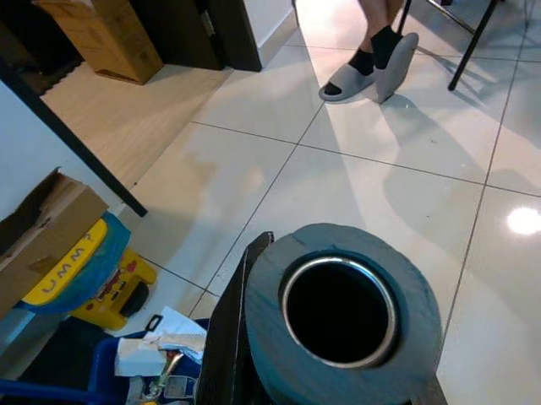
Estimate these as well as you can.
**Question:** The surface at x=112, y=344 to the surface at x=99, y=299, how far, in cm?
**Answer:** about 11cm

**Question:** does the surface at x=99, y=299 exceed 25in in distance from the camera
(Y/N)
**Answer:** Y

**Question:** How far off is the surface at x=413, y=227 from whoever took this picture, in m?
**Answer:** about 0.93m

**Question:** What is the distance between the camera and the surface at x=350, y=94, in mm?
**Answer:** about 1298mm

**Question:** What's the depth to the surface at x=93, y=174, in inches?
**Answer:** about 38in

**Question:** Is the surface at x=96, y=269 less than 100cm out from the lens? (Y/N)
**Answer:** Y

